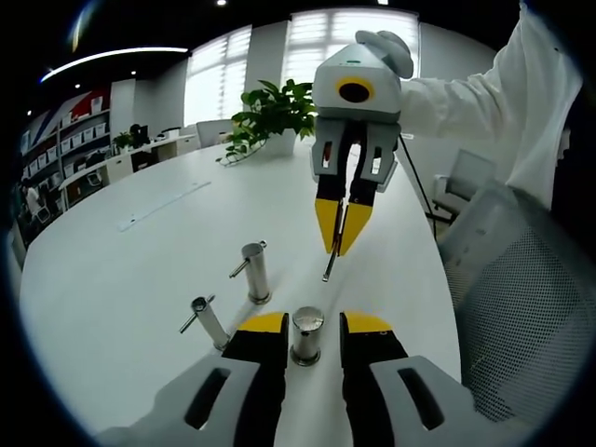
What distance is the potted plant at pixel column 271, row 112 from the camera at (centimetres)? Leave out the unit.
68.7

how far is it the spot at pixel column 189, row 88 to the spot at pixel column 275, row 81
Measure in centimetres. Leave out the unit.
224.6

which one is more distant the spot at pixel column 416, row 337 or the spot at pixel column 292, row 200
spot at pixel column 292, row 200

Say whether the spot at pixel column 163, row 264 is located less than 40 cm from the camera that shot this. (Y/N)
Y

The spot at pixel column 275, row 81 is it farther from camera than the spot at pixel column 196, row 358? (Y/N)
Y

